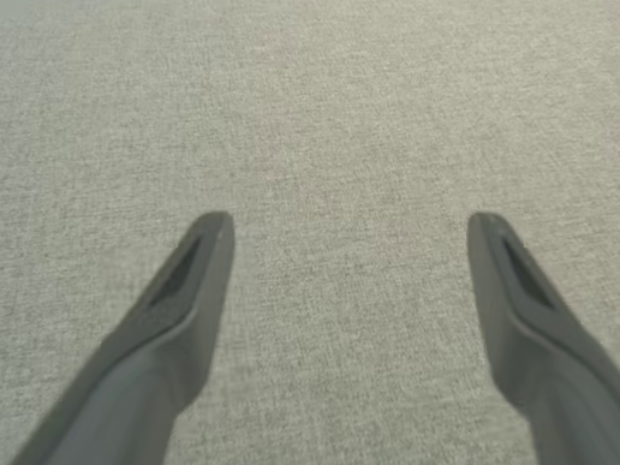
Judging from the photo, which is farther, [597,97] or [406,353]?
[597,97]

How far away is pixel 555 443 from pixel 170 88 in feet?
0.769

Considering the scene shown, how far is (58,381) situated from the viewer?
0.545 ft

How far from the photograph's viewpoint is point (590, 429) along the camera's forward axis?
0.067m

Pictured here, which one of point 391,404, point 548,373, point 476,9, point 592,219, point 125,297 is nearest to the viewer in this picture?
point 548,373

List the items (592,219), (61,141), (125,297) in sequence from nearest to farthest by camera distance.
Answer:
(125,297)
(592,219)
(61,141)

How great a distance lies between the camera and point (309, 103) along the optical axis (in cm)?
25.6

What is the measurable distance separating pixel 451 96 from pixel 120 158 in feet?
0.477

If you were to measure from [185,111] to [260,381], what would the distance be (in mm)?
134

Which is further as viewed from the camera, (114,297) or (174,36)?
(174,36)

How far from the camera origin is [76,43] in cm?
30.0

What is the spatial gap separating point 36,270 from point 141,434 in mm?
139

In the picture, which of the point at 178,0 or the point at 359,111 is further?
the point at 178,0

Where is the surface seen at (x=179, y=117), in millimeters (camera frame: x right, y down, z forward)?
(-55, -50, 250)

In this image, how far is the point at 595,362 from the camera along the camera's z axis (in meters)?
0.073

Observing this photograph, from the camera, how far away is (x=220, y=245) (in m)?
0.093

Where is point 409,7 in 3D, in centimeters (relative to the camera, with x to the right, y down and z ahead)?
(5.9, -13.4, 33.9)

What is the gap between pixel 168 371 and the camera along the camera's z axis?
0.077 meters

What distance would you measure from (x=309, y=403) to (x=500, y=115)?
0.156 meters

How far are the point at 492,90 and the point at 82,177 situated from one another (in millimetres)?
181

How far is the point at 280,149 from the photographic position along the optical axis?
9.17 inches

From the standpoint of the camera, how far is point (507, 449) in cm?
15.5

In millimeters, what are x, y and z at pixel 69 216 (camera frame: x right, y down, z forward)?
(-84, -6, 208)
